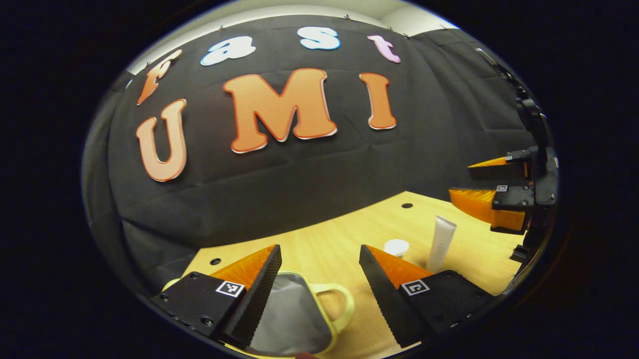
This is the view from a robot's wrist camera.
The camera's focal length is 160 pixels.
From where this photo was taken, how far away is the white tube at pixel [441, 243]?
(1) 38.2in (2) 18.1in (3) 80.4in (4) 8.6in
(4)
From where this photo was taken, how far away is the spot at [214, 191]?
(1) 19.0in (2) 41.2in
(1)
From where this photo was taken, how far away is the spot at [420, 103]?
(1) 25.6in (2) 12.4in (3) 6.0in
(1)
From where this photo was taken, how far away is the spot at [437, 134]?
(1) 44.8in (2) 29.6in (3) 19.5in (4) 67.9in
(2)
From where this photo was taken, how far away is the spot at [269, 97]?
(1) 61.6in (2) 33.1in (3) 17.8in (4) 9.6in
(3)
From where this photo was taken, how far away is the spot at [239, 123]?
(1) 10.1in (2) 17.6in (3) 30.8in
(2)
